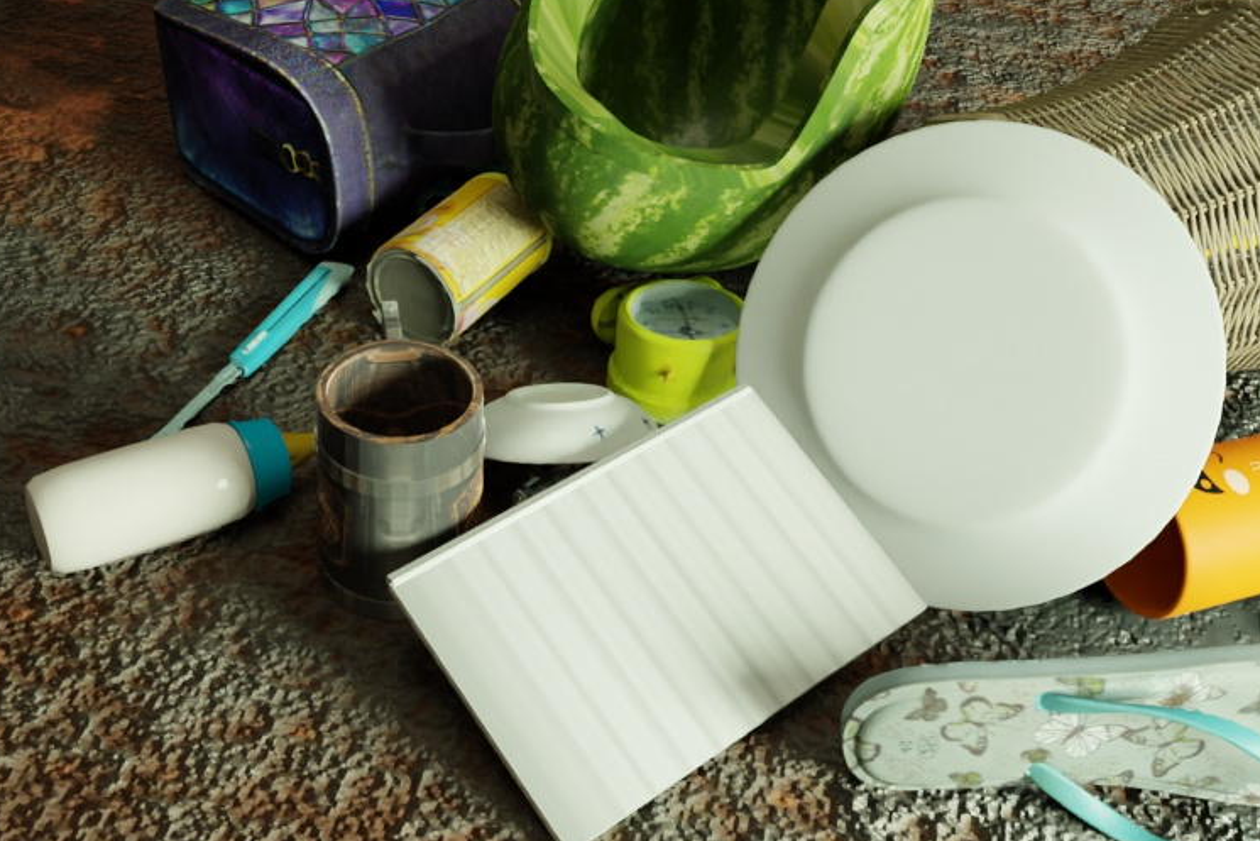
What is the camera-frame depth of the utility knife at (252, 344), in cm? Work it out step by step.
Edge pixels: (170, 434), (342, 263)
Real size across the view ≈ 13.4 cm
Size in pixels = √((342 - 170)² + (434 - 263)²) = 243 px
Focal length ≈ 1550 px
Distance = focal length · real size / size in pixels = 1550 · 13.4 / 243 = 85.5 cm
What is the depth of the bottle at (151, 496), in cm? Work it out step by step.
Edge pixels: (32, 529), (314, 447)
Real size across the view ≈ 14.1 cm
Size in pixels = √((314 - 32)² + (529 - 447)²) = 294 px
Distance = focal length · real size / size in pixels = 1550 · 14.1 / 294 = 74.3 cm
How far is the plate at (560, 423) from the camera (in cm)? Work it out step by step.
Edge pixels: (485, 423), (655, 423)
Real size across the view ≈ 8.8 cm
Size in pixels = 655 - 485 = 170 px
Distance = focal length · real size / size in pixels = 1550 · 8.8 / 170 = 80.2 cm
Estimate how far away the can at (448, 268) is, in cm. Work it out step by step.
Edge pixels: (386, 337), (538, 220)
Real size across the view ≈ 11.2 cm
Size in pixels = √((538 - 386)² + (337 - 220)²) = 192 px
Distance = focal length · real size / size in pixels = 1550 · 11.2 / 192 = 90.4 cm
